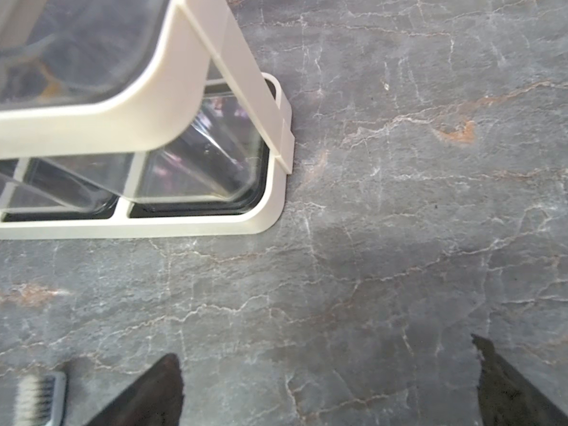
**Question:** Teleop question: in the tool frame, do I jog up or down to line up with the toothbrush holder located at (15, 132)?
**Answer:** Go up.

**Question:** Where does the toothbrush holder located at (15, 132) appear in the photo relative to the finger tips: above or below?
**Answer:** The toothbrush holder located at (15, 132) appears above the finger tips in the photo.

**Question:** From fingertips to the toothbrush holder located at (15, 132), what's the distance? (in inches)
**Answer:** 4.1 in away.

